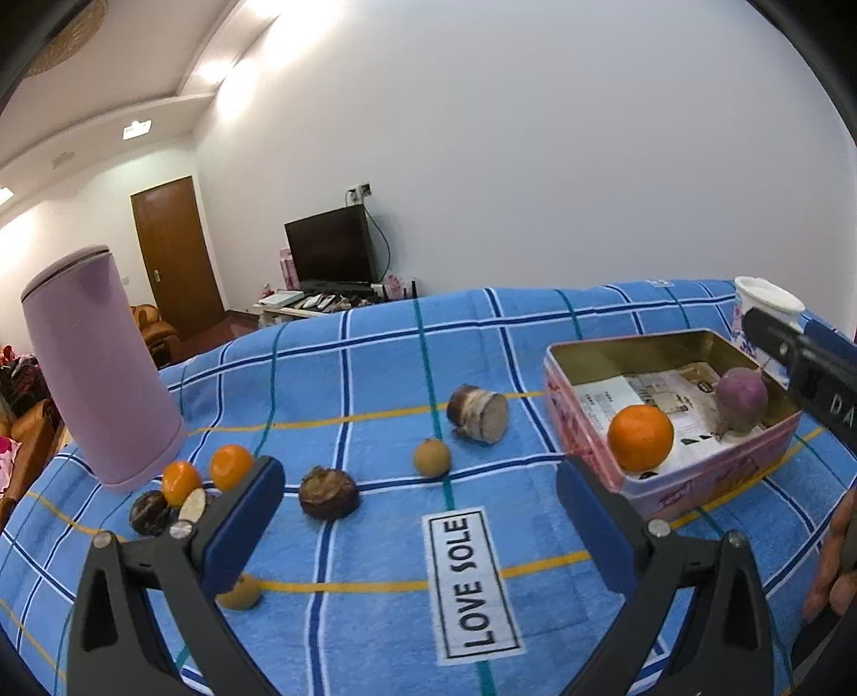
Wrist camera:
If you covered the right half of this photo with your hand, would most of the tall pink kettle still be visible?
Yes.
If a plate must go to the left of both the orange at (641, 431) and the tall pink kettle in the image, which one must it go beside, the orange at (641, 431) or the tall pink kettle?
The tall pink kettle.
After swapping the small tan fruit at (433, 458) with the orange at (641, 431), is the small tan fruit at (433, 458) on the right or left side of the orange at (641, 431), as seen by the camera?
Right.
